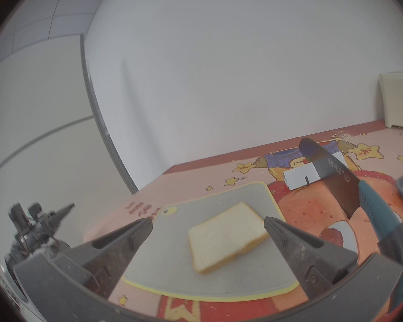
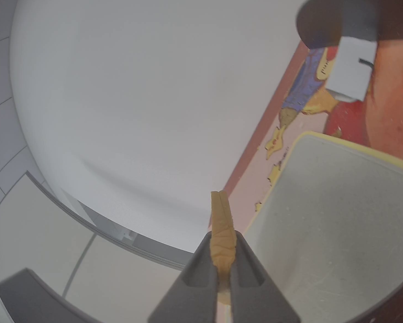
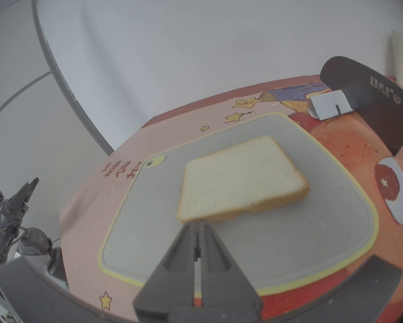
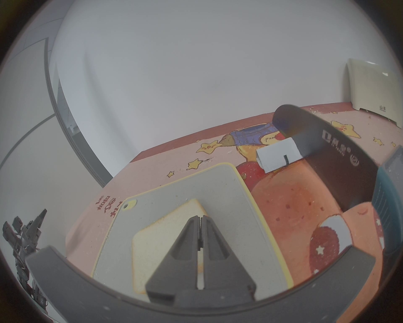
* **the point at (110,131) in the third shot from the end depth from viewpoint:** 55.0 cm
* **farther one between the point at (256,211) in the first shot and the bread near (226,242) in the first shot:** the point at (256,211) in the first shot
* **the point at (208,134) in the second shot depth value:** 44.1 cm
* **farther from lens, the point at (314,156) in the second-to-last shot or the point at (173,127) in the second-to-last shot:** the point at (173,127) in the second-to-last shot
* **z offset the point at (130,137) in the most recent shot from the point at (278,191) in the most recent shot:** 46.9 cm
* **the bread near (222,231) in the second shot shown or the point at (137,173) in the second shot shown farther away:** the point at (137,173) in the second shot shown
